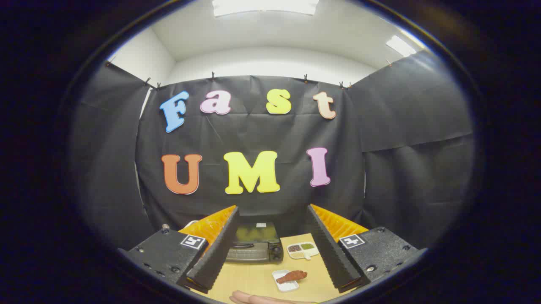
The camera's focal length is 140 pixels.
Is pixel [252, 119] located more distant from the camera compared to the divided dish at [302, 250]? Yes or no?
Yes.
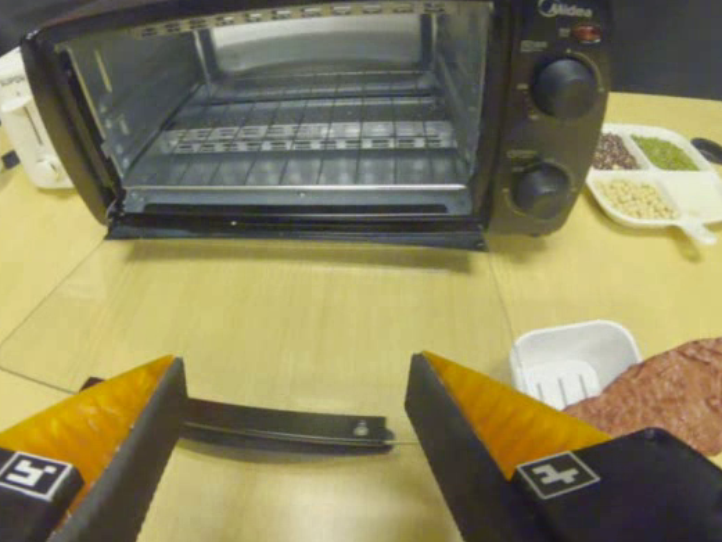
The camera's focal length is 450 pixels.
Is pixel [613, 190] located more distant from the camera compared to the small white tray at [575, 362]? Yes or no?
Yes.
